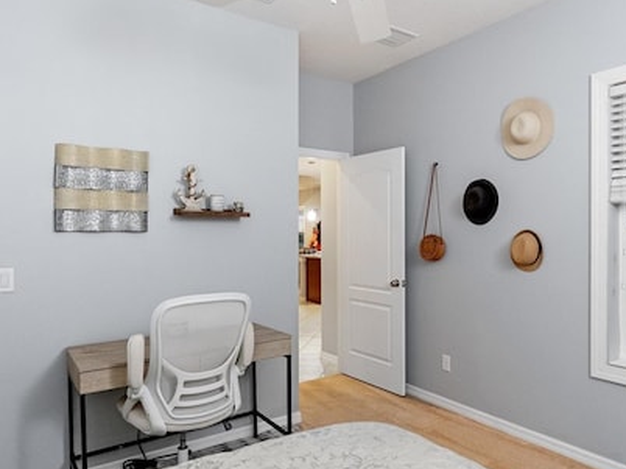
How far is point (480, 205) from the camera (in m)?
3.37
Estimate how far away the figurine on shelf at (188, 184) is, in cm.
292.4
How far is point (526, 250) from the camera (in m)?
3.09
